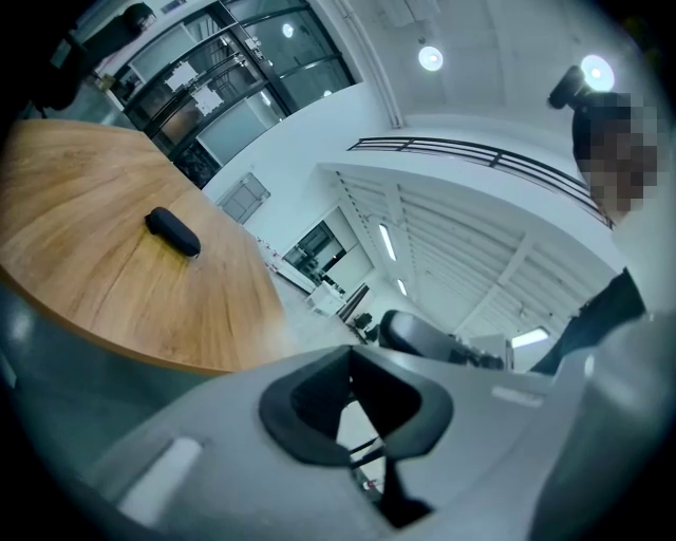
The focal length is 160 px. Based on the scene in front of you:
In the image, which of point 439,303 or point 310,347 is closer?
point 310,347

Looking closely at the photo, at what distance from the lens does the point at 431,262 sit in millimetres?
2818

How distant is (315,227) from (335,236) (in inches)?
26.23

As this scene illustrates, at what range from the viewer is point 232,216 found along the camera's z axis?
8.271ft

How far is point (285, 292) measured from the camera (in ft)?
11.952

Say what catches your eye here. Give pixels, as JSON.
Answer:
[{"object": "case", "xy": [172, 230]}]

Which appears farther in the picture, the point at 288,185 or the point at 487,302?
the point at 288,185

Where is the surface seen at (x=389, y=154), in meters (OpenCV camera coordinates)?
(0.607, -1.527, 1.849)

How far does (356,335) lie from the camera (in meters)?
5.506

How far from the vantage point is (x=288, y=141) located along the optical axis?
2.452m

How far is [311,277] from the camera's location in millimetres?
5059

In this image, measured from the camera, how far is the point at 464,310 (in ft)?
9.144

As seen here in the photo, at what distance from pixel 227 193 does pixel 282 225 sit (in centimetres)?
128.0

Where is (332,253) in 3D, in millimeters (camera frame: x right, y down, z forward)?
(-382, -459, 5001)

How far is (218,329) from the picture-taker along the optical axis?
0.256 metres

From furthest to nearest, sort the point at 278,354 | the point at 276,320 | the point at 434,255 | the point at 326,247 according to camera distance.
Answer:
the point at 326,247 → the point at 434,255 → the point at 276,320 → the point at 278,354

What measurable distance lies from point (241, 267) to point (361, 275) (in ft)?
18.452

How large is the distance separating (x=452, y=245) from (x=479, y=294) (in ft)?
3.263
